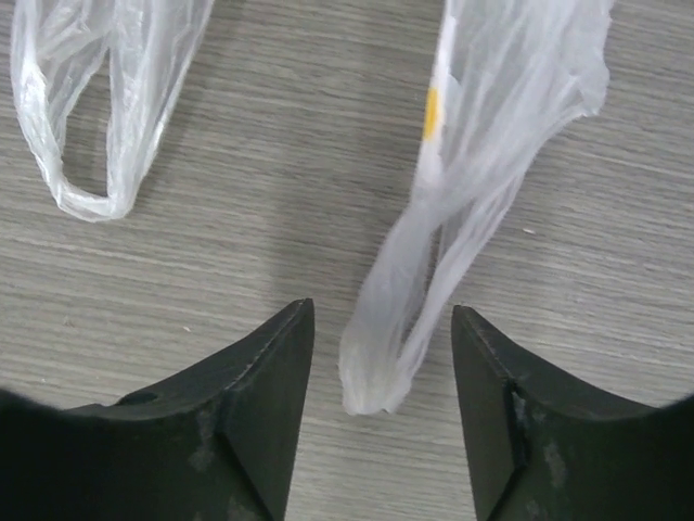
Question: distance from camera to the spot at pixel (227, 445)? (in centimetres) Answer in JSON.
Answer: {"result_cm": 7.4}

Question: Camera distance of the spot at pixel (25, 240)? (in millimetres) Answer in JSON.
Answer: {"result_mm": 189}

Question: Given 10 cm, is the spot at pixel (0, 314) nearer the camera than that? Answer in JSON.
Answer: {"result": false}

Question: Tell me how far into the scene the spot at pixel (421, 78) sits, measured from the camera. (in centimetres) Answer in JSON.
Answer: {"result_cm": 17.4}

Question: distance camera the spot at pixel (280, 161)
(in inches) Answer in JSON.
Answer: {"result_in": 7.1}

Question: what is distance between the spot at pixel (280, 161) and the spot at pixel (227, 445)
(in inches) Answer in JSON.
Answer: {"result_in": 4.9}

